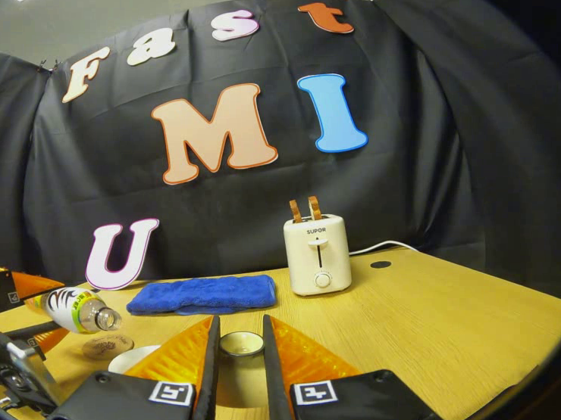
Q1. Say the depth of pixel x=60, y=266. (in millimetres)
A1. Pixel x=60, y=266 appears at a camera distance of 752 millimetres.

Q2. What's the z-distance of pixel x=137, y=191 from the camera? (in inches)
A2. Measured from the camera, pixel x=137, y=191 is 30.6 inches away.

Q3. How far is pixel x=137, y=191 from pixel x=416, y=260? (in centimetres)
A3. Straight-line distance, pixel x=137, y=191 to pixel x=416, y=260: 95.1 centimetres.

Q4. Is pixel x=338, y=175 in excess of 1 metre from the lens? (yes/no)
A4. no

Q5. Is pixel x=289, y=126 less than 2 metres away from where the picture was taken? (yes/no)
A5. yes

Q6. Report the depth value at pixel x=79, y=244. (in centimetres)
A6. In this image, the depth of pixel x=79, y=244 is roughly 77.0 centimetres.

